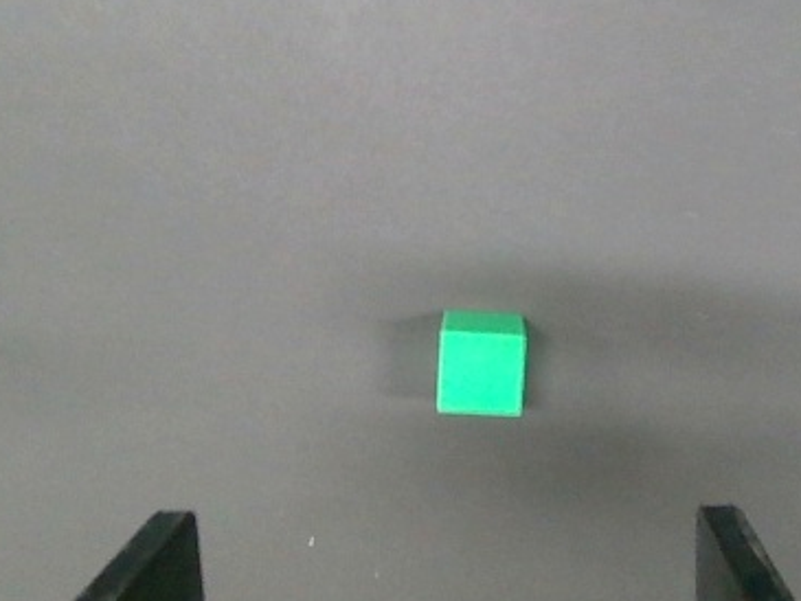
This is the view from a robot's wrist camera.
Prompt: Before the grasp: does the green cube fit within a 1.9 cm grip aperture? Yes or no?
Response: No

